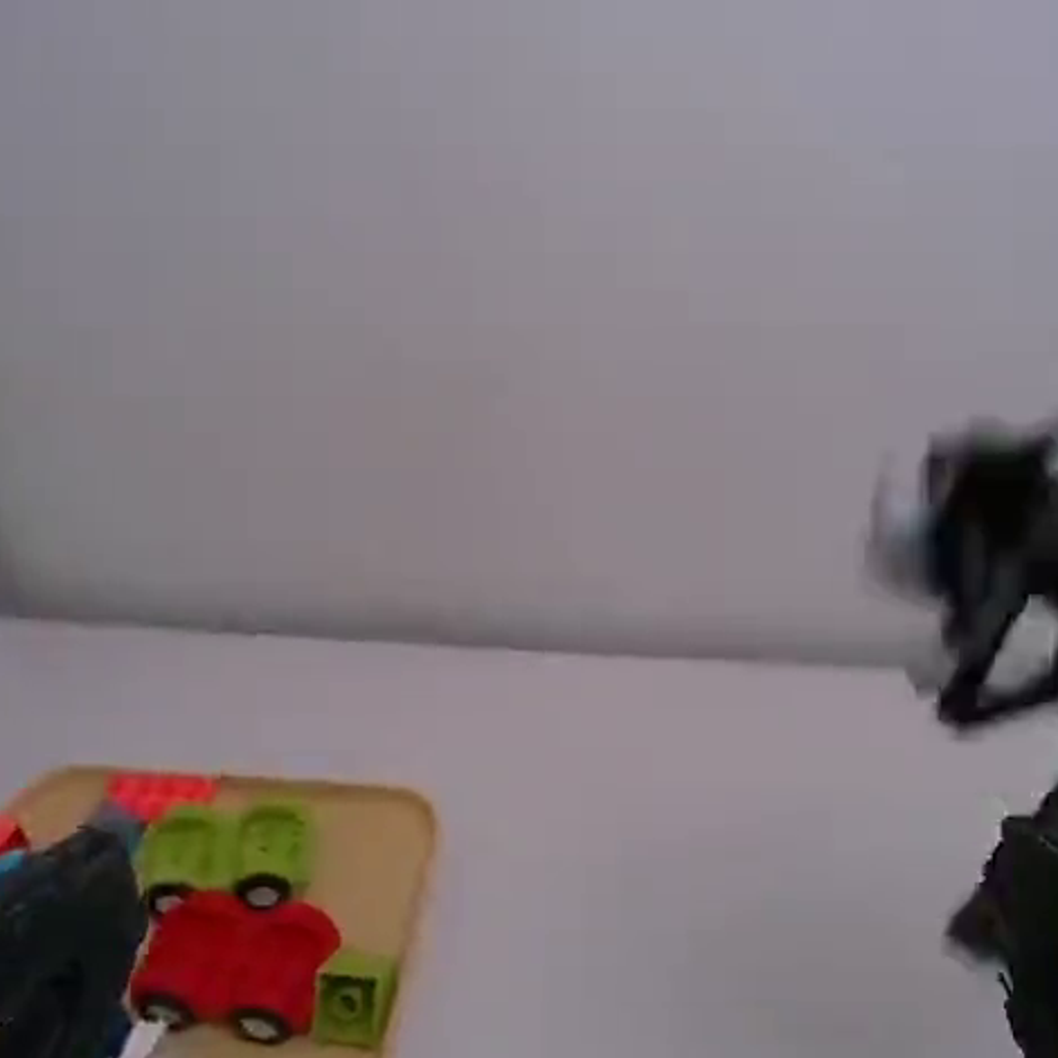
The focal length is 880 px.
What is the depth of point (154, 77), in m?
0.501
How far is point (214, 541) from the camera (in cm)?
67.6
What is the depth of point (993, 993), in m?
0.451
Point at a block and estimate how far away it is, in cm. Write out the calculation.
Location: (352, 984)
Edge pixels: (316, 993), (390, 1002)
Apparent size = √((390 - 316)² + (1002 - 993)²) = 75 px
True size ≈ 3.7 cm
Distance = focal length × true size / apparent size = 880 × 3.7 / 75 = 43.4 cm
